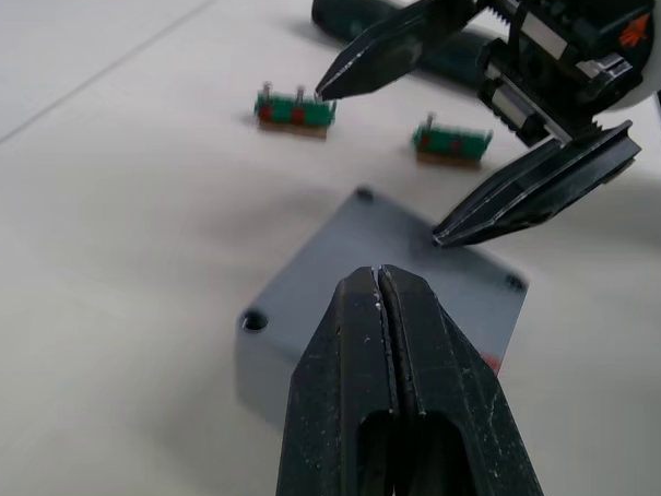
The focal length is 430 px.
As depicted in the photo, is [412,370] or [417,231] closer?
[412,370]

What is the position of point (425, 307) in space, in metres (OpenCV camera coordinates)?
(0.016, 0.010, 0.072)

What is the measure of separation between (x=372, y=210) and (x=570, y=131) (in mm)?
76

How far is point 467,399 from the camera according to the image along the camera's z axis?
0.193ft

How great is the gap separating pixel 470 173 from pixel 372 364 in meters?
0.242

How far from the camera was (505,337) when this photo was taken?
13.0 centimetres

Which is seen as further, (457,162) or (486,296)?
(457,162)

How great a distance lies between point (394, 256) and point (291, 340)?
0.147 ft

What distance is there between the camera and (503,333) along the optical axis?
130 millimetres

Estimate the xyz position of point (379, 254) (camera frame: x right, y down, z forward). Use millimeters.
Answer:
(16, 2, 140)

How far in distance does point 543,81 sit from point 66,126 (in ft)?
0.775

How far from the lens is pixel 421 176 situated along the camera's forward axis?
267mm

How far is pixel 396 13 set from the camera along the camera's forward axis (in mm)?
168

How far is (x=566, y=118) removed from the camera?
0.153 m

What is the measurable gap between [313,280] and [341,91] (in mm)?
75

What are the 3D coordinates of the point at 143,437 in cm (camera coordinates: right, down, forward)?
(-6.3, 6.4, 14.6)

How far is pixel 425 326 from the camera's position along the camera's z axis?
68 millimetres

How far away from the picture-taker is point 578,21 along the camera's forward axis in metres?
0.131

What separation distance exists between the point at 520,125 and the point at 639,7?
5.1cm

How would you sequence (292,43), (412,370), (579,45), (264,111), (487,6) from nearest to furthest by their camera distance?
(412,370) < (579,45) < (487,6) < (264,111) < (292,43)

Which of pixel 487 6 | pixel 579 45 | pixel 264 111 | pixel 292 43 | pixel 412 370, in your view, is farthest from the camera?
pixel 292 43

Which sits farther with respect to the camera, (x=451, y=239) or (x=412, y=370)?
(x=451, y=239)

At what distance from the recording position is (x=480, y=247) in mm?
236
